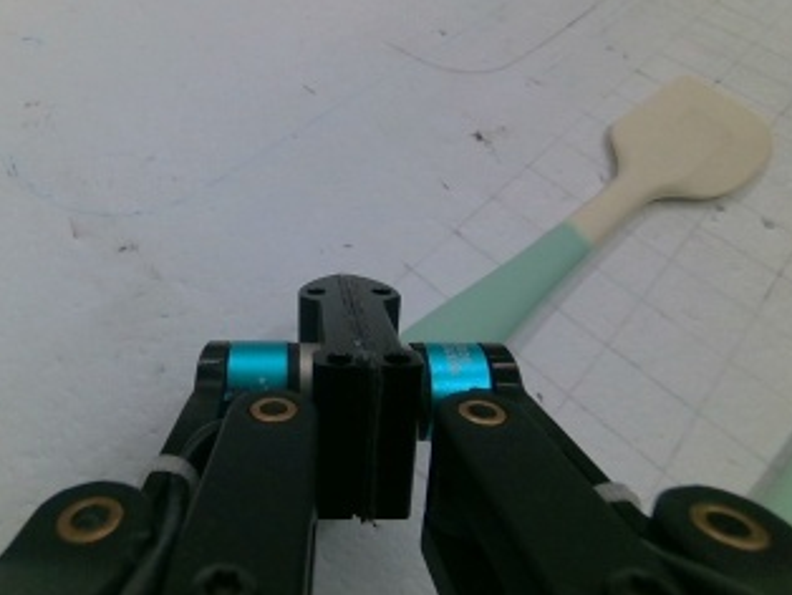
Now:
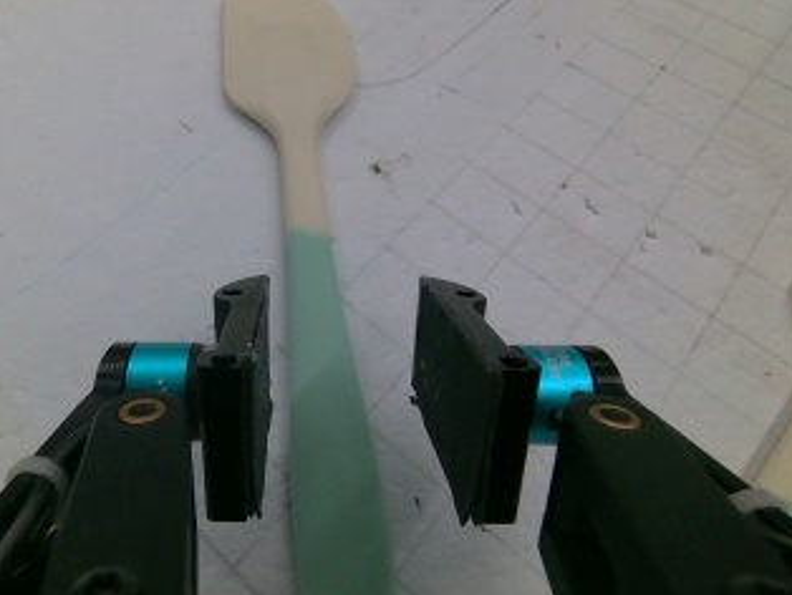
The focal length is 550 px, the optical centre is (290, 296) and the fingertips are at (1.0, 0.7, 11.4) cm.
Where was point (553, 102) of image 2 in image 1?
[626, 99]
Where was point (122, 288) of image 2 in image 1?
[265, 210]
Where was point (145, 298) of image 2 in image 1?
[286, 219]
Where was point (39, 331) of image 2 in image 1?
[193, 237]
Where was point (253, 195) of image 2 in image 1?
[373, 147]
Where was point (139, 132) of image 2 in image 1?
[269, 90]
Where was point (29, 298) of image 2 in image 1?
[181, 210]
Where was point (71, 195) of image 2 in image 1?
[213, 133]
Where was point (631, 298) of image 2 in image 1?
[708, 254]
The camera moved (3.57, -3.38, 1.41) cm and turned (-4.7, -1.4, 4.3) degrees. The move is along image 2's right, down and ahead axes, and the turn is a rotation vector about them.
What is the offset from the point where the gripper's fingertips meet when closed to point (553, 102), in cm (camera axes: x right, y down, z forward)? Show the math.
Same point in image 1: (626, 99)
Lens distortion: small
Corrected for the turn = (626, 99) rotated by (4.7, 1.4, -4.3) degrees = (639, 16)
Parallax in x = 639 - 553 = 86 px
Pixels from centre = 639 - 290 = 349 px
Depth = (focal length * move right - pixels from centre * move ahead) / parallax = (550 * 3.57 - 349 * 1.41) / 86 = (1963.5 - 492.09) / 86 = 1471.41 / 86 = 17.1 cm
Right of the camera = (x - centre x) * depth / focal length = (553 - 290) * 17.1 / 550 = 8.2 cm
Down from the camera = (y - centre y) * depth / focal length = (102 - 296) * 17.1 / 550 = -6.0 cm
Offset = (right, down, depth) - fingertips = (8.2, -6.0, 17.1) - (1.0, 0.7, 11.4) = (7.2, -6.7, 5.7) cm
Between the fingers? no
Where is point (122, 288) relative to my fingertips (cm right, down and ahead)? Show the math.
Same point in image 1: (265, 210)
Lens distortion: small
Corrected for the turn = (265, 210) rotated by (4.7, 1.4, -4.3) degrees = (270, 165)
Parallax in x = 270 - 122 = 148 px
Pixels from centre = 270 - 290 = -20 px
Depth = (focal length * move right - pixels from centre * move ahead) / parallax = (550 * 3.57 - (-20) * 1.41) / 148 = (1963.5 - (-28.2)) / 148 = 1991.7 / 148 = 13.5 cm
Right of the camera = (x - centre x) * depth / focal length = (122 - 290) * 13.5 / 550 = -4.1 cm
Down from the camera = (y - centre y) * depth / focal length = (288 - 296) * 13.5 / 550 = -0.2 cm
Offset = (right, down, depth) - fingertips = (-4.1, -0.2, 13.5) - (1.0, 0.7, 11.4) = (-5.1, -0.9, 2.1) cm
Between the fingers? no
